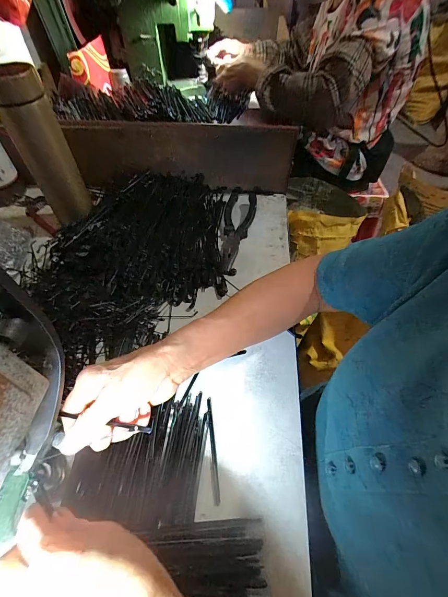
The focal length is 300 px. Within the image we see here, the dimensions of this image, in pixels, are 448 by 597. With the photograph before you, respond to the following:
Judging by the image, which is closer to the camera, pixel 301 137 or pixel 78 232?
pixel 78 232

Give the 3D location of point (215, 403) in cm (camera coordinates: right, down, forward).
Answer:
(-1.0, 11.8, 33.5)

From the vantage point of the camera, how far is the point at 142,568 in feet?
0.588

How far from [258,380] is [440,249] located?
0.728ft

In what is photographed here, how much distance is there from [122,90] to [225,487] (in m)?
0.863

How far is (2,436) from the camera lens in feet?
0.516

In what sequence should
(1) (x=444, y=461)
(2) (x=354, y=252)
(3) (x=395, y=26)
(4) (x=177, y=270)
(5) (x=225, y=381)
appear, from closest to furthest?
(1) (x=444, y=461) < (2) (x=354, y=252) < (5) (x=225, y=381) < (4) (x=177, y=270) < (3) (x=395, y=26)

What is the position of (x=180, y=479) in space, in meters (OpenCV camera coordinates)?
(-0.042, 0.176, 0.289)

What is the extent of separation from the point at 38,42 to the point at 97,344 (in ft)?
2.471

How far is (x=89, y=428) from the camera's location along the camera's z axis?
0.814 ft

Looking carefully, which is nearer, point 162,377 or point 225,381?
point 162,377

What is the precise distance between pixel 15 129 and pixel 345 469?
0.531m

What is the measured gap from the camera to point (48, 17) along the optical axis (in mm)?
649

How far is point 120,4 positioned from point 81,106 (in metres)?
0.282

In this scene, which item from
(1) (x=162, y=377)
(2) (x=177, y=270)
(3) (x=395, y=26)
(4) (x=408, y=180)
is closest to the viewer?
(1) (x=162, y=377)

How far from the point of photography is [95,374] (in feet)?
0.836

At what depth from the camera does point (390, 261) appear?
0.871ft

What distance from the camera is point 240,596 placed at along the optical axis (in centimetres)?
23.6

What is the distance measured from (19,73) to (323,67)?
594 millimetres

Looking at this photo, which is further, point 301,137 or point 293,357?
point 301,137

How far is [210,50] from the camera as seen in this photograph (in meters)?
0.840

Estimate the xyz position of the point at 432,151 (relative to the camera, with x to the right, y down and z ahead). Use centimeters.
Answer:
(122.6, -86.7, 175.0)

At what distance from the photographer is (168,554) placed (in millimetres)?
249
